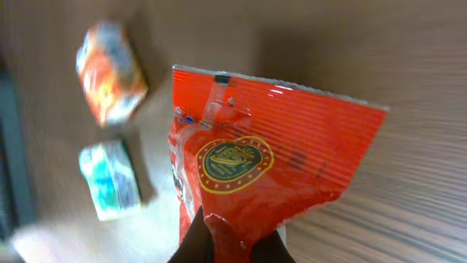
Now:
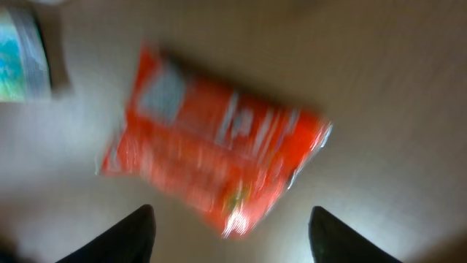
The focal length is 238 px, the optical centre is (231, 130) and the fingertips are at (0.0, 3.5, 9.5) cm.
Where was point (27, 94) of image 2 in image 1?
[119, 208]
